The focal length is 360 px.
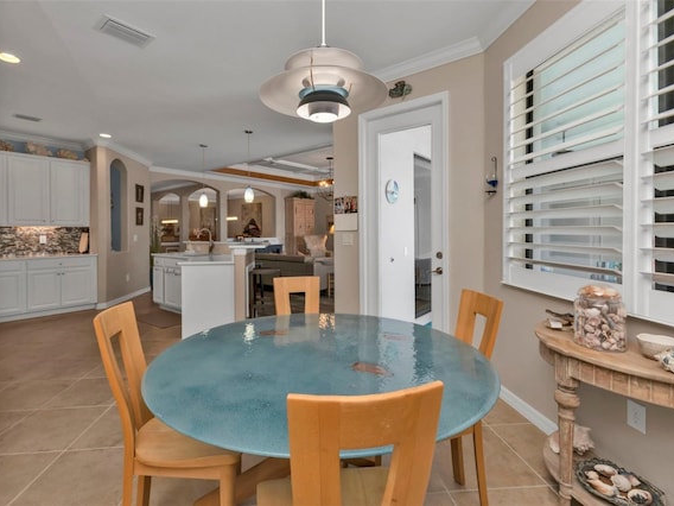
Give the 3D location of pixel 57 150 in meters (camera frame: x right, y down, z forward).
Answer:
(-4.43, -1.63, 5.70)

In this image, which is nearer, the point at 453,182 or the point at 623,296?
the point at 623,296

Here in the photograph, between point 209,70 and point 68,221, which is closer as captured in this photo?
point 209,70

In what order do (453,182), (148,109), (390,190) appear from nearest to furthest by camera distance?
(453,182)
(390,190)
(148,109)

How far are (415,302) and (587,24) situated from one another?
2.93 m

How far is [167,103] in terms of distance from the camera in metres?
4.08

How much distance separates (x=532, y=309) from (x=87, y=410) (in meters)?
3.06

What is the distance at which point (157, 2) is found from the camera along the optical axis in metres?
2.32

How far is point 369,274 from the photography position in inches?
135

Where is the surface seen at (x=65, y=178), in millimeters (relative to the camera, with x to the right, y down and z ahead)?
(-4241, -1160, 5622)

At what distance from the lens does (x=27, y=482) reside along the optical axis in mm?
1747

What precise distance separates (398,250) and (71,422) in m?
2.93

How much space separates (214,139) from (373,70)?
127 inches

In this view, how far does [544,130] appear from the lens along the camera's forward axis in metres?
2.28

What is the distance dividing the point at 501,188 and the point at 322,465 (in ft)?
7.86

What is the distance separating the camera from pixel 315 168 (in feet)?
28.8

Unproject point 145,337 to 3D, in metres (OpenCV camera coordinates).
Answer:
(-2.26, 1.00, 4.25)

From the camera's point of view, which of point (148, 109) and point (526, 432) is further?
point (148, 109)

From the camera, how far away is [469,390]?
1051mm

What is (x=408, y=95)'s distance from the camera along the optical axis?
3.14m

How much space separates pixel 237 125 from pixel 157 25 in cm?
225

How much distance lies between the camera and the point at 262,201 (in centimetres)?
1143

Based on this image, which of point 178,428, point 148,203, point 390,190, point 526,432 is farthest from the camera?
point 148,203
